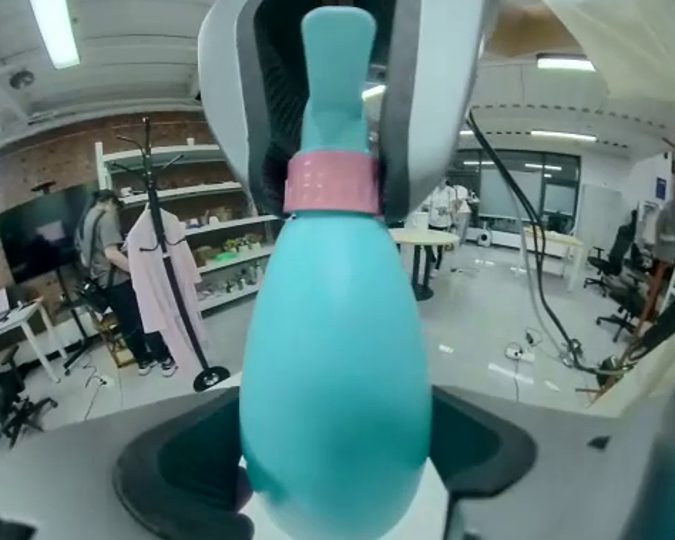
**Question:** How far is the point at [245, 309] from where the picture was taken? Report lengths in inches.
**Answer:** Around 96.1 inches.

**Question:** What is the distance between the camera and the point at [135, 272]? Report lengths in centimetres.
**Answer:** Around 88.6 centimetres.

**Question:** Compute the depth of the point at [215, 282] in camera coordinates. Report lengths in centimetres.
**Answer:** Around 248.5 centimetres.

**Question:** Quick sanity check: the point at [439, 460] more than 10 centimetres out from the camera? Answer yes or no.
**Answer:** No.

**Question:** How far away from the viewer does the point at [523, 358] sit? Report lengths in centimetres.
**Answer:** Around 137.5 centimetres.

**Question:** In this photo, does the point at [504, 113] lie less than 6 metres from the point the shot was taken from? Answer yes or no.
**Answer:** Yes.

